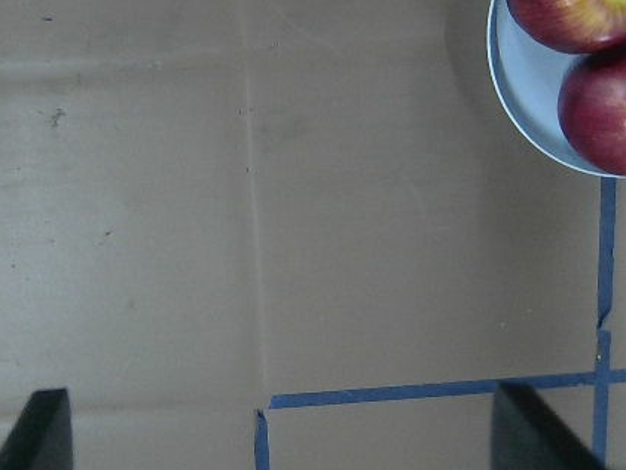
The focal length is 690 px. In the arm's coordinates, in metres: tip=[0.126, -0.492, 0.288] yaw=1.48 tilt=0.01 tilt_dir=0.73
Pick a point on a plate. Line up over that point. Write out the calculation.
Plate: at (513, 81)
Where the gripper would land: (243, 193)
Offset right in the picture ≈ 0.166 m
Offset up in the picture ≈ 0.069 m
Picture right, in the arm's axes = (cos(yaw), sin(yaw)) = (cos(1.48), sin(1.48)) = (0.091, 0.996)
Picture up, in the arm's axes = (-sin(yaw), cos(yaw)) = (-0.996, 0.091)
Move = offset right × picture right + offset up × picture up = 0.166 × (0.091, 0.996) + 0.069 × (-0.996, 0.091) = (-0.054, 0.172) m
Goal = tip + move = (0.126, -0.492) + (-0.054, 0.172) = (0.072, -0.320) m
Length of the move = √((-0.054)² + 0.172²) = 0.180 m
Lined up before moving (within 0.02 m)? 0.180 ≥ 0.02, so no
